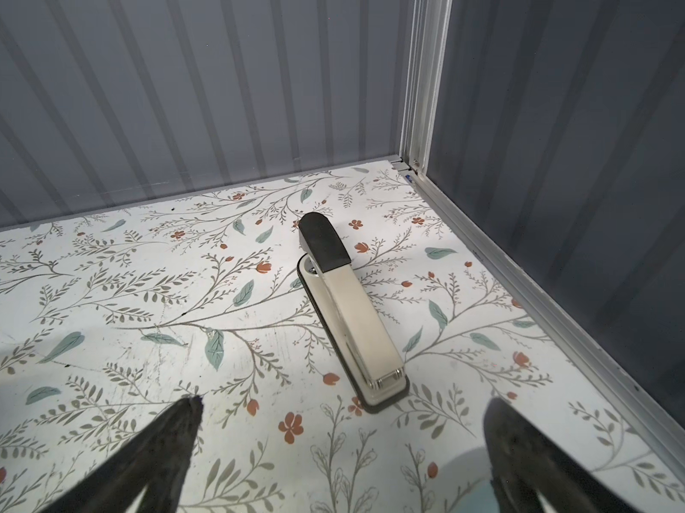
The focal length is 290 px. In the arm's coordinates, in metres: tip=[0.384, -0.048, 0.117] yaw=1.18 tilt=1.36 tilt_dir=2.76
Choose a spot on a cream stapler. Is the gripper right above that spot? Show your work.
Cream stapler: pixel (350, 311)
Spot straight below the gripper: (343, 503)
Error right in the image ~ 0.007 m
Error up in the image ~ 0.091 m
Image right, in the arm's axes = (cos(yaw), sin(yaw)) = (cos(1.18), sin(1.18)) = (0.381, 0.925)
Image up, in the arm's axes = (-sin(yaw), cos(yaw)) = (-0.925, 0.381)
Move = error right * image right + error up * image up = 0.007 * (0.381, 0.925) + 0.091 * (-0.925, 0.381) = (-0.082, 0.041) m
Goal = tip + move = (0.384, -0.048) + (-0.082, 0.041) = (0.302, -0.007) m
Length of the move = sqrt((-0.082)**2 + 0.041**2) = 0.092 m
Lined up (within 0.02 m)? 0.092 >= 0.02, so no
